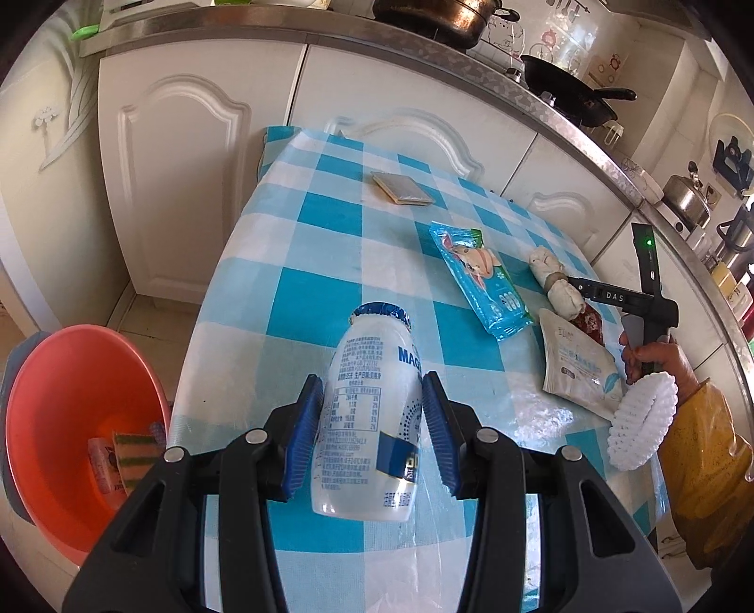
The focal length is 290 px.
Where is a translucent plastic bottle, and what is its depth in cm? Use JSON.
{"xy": [365, 471], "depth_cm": 7.7}
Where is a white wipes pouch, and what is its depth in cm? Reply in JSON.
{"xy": [582, 371], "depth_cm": 21.9}
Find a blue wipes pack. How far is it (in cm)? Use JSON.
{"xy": [485, 282], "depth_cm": 24.2}
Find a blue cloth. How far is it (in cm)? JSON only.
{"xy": [320, 243], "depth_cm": 21.7}
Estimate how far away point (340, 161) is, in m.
0.333
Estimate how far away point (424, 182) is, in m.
0.377
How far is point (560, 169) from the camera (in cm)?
44.0
